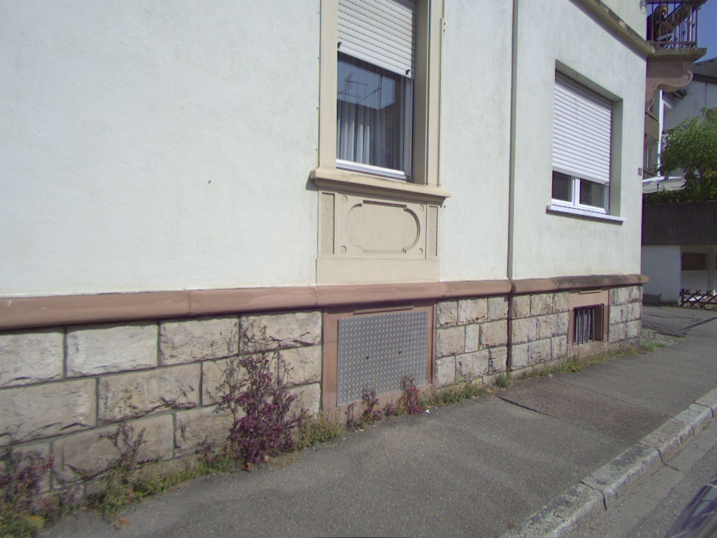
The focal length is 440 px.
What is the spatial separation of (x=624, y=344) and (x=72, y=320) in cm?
708

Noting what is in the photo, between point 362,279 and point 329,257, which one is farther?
point 362,279

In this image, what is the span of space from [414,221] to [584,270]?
10.5ft

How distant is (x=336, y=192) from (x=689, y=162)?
1526 cm

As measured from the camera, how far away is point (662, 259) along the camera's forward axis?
14522mm

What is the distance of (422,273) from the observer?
4.04 metres

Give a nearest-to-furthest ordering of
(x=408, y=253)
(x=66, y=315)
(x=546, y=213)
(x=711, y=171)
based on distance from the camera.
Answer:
(x=66, y=315), (x=408, y=253), (x=546, y=213), (x=711, y=171)

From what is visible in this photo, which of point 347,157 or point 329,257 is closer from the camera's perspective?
point 329,257

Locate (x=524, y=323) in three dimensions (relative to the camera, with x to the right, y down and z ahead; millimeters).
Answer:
(1833, 583, 4917)

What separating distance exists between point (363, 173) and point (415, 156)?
597mm

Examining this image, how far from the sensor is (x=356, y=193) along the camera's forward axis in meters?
3.57

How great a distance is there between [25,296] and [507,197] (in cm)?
434

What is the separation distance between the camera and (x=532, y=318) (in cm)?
506

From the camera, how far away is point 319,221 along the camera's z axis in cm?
333

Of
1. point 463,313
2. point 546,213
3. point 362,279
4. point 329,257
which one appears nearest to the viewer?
point 329,257

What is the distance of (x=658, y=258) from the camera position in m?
14.6

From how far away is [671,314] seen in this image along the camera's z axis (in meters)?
12.0

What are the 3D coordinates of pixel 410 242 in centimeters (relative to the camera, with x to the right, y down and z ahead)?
(46, -23, 397)

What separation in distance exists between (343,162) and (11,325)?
2494mm

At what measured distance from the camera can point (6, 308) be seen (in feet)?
6.98

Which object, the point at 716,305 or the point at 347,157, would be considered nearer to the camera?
the point at 347,157

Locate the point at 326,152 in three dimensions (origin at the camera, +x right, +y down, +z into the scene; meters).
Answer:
(-0.29, -1.02, 4.05)

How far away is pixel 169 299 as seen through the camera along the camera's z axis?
2.58 m
